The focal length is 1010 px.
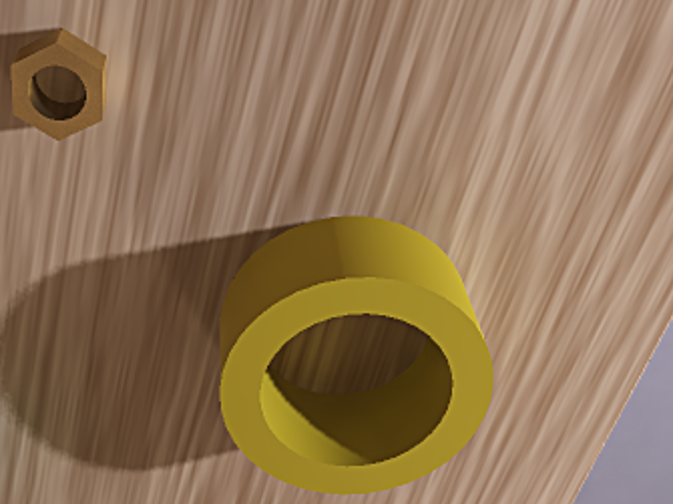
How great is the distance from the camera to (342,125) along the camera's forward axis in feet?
1.292

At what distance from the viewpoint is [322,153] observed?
399mm

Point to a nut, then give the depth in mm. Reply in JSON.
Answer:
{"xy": [49, 109], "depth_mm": 368}

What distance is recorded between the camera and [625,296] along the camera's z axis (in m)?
0.447

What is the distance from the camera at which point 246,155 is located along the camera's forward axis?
1.299 ft

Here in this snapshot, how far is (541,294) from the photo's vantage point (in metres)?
0.442
